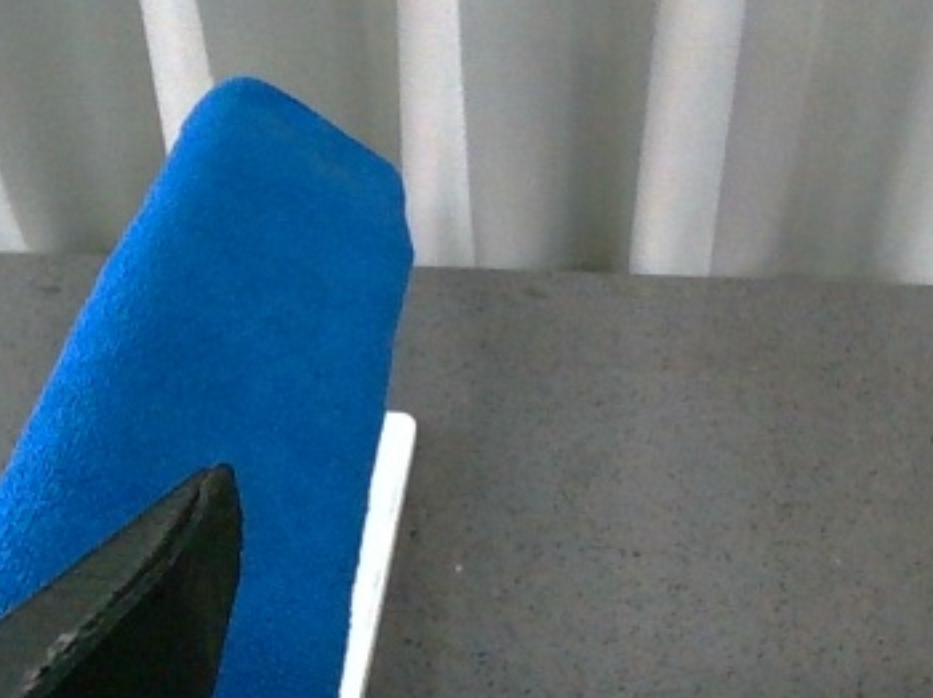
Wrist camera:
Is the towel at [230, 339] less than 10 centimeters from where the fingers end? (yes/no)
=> no
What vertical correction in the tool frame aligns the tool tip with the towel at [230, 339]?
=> down 10.9 centimeters
